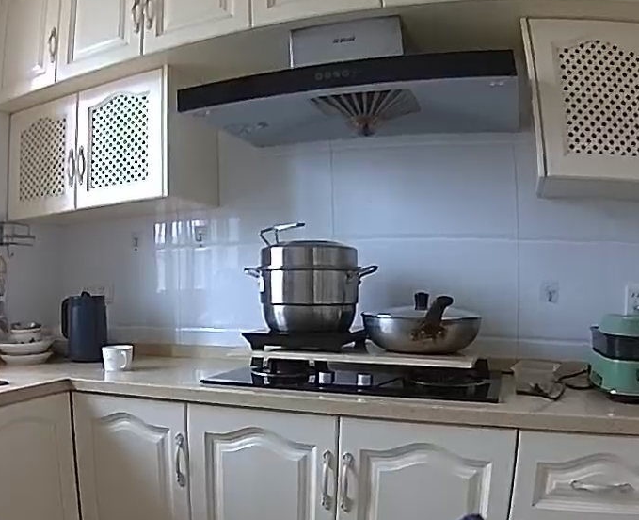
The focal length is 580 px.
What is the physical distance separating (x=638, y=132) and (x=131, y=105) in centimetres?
157.6

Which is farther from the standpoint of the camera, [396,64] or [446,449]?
[396,64]

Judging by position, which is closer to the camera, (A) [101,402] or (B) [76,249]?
(A) [101,402]

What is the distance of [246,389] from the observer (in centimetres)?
142.6

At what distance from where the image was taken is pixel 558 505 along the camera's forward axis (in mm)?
1131

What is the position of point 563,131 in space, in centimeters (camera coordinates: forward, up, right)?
(141.2, 35.5, 64.2)

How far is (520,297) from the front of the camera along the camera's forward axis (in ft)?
5.693

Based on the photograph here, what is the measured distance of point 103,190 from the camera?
1917mm

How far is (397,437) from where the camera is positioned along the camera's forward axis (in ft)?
4.131

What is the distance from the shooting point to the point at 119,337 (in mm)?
2254

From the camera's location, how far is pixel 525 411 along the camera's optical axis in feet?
3.855

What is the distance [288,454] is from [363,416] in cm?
21.9

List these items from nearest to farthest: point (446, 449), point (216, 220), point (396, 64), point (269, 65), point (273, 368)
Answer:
point (446, 449), point (396, 64), point (273, 368), point (269, 65), point (216, 220)

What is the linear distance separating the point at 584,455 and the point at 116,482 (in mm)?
1275

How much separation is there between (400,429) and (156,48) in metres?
1.334

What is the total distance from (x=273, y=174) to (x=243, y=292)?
0.435 meters

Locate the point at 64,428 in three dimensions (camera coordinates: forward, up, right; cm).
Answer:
(150.5, -47.2, -73.3)

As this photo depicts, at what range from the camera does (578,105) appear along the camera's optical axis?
4.599 feet

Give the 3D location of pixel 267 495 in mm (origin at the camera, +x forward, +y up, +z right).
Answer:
(1363, -587, -121)

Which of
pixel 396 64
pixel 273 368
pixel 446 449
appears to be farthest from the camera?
pixel 273 368

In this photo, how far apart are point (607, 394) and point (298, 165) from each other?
1.237 meters

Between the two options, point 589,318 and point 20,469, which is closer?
point 20,469

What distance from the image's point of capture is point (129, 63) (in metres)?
1.782
